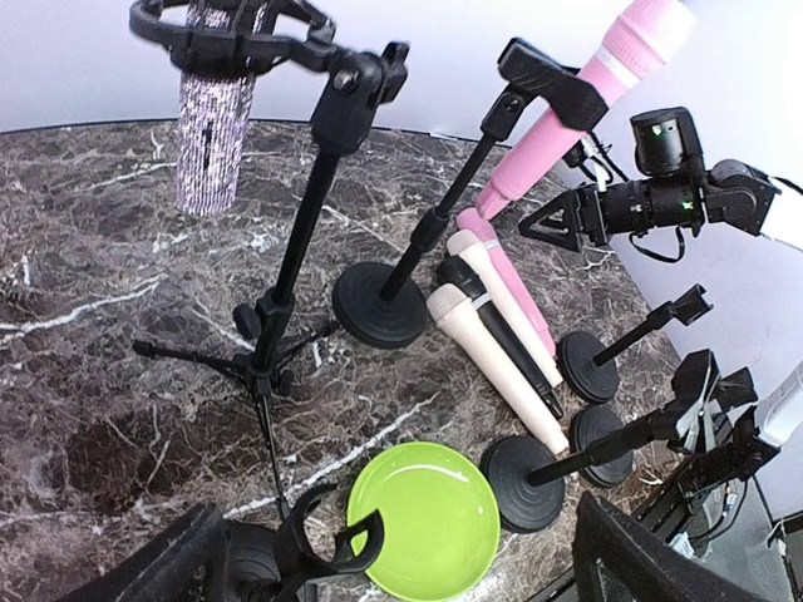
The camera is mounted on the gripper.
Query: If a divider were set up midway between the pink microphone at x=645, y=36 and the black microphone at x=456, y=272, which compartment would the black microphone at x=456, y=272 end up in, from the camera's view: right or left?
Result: Left
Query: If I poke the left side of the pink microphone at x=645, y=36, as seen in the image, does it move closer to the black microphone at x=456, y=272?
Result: No
